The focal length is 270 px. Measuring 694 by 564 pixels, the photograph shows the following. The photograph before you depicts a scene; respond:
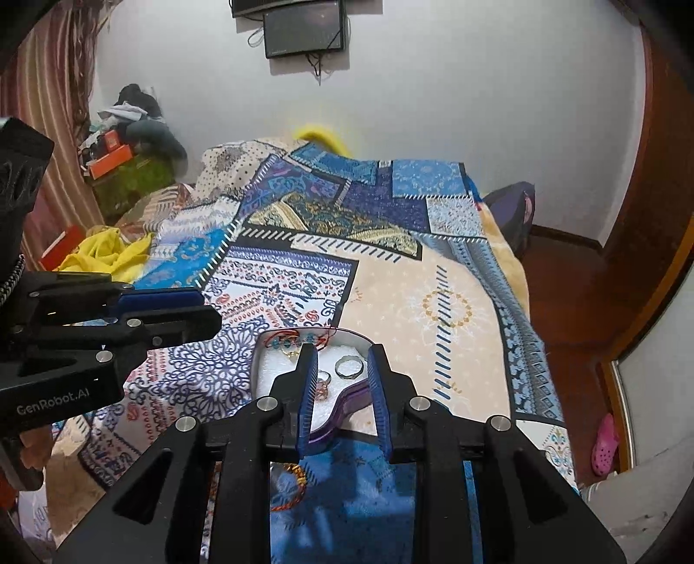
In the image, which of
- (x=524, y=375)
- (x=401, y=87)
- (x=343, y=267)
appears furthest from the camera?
(x=401, y=87)

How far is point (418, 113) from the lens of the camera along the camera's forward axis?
108.9cm

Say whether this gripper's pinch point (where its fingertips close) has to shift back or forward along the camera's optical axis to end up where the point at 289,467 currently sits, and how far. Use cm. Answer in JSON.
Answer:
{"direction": "forward", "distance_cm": 2.0}

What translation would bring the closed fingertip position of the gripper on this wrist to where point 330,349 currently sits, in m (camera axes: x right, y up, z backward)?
(-0.007, -0.014, -0.083)

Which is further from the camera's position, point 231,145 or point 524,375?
point 231,145

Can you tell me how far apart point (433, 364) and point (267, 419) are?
176 millimetres

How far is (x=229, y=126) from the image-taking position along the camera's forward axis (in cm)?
127.5

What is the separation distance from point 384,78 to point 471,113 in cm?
46.4

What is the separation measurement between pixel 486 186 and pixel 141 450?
165.8 centimetres

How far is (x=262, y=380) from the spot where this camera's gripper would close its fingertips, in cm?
8.3

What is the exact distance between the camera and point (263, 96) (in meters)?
1.133

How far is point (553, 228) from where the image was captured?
131.4 centimetres

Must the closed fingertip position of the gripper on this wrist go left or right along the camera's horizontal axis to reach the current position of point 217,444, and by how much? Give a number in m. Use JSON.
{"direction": "left", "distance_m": 0.036}

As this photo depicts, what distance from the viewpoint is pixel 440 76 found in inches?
36.27

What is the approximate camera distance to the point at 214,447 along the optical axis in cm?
6.2

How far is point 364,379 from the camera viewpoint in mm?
173

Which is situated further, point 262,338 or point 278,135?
point 278,135

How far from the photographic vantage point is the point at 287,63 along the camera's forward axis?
99.2 cm

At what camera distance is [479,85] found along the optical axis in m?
0.895

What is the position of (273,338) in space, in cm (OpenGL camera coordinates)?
(-5.2, -4.2, -21.2)

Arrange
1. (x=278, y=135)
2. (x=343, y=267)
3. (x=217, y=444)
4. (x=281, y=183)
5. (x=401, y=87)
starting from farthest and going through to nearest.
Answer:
(x=278, y=135)
(x=401, y=87)
(x=281, y=183)
(x=343, y=267)
(x=217, y=444)

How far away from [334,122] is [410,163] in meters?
0.760

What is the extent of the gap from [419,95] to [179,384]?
141.6 cm

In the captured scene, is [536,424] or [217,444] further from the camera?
[536,424]

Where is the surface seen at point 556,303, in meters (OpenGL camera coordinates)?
(1.097, -0.085, -1.010)

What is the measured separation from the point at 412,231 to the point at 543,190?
134.1 centimetres

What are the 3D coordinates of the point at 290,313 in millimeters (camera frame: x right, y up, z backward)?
(-47, -27, -270)
